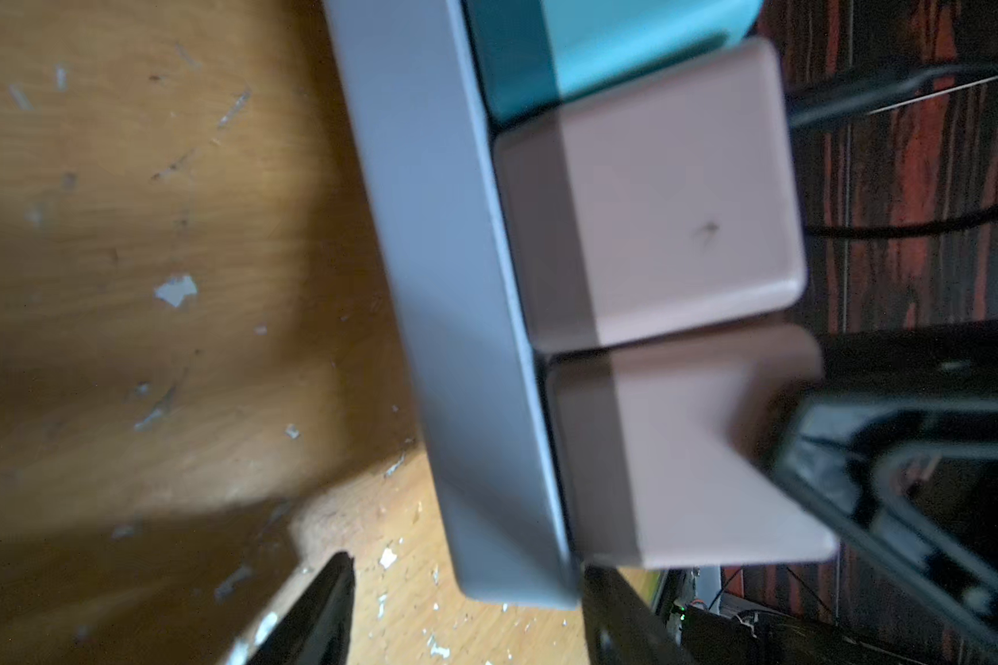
Question: By how much, and which way, is the grey power strip seen at (432,269) off to the side of the gripper? Report lengths in mm.
Answer: left: 5

Question: By how much, and which way, is the endmost pink adapter seen at (670,464) off to the side of the gripper? Report lengths in mm.
Answer: right: 38

Question: In the wrist camera's image, what's the vertical gap between the endmost pink adapter seen at (670,464) and the gripper's pointing direction? Report lengths in mm.
Answer: up: 38

Question: Along the viewing direction, how far away is the grey power strip seen at (432,269)? Report lengths in mm. Digits only.
Answer: 74

